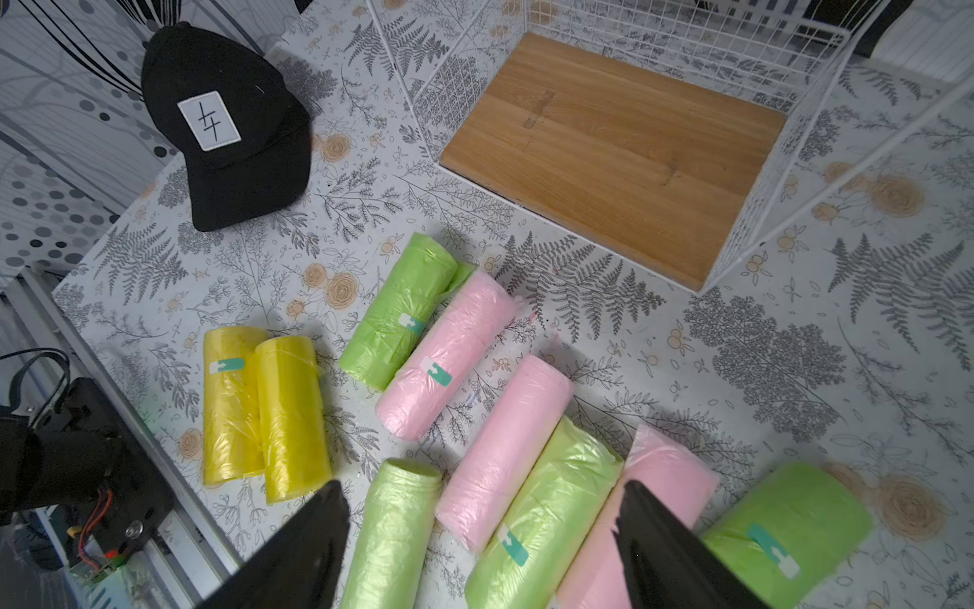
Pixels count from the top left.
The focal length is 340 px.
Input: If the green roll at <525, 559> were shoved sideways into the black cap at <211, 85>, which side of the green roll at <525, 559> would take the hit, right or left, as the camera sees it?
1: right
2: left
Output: 2: left
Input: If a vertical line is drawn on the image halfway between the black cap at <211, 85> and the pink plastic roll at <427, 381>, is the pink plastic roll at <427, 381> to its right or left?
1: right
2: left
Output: 1: right
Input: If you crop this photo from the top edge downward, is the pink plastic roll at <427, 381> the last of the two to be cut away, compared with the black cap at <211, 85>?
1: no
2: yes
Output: 2: yes
